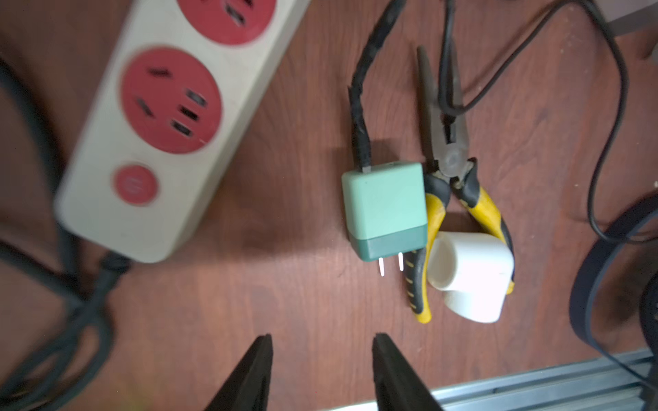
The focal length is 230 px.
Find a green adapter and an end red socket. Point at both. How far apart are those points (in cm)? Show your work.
Green adapter: at (385, 193), depth ≈ 11.7 cm
End red socket: at (231, 22), depth ≈ 8.7 cm
Gap in the image plane ≈ 8.8 cm
Depth gap = 11.7 − 8.7 = 3.0 cm
Distance = √(gap in the image plane² + depth gap²) = √(8.8² + 3.0²) = 9.3 cm
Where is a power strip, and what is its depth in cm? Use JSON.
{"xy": [197, 56], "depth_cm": 8.9}
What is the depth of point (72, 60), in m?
0.10
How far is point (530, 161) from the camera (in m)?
0.15
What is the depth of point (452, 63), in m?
0.13
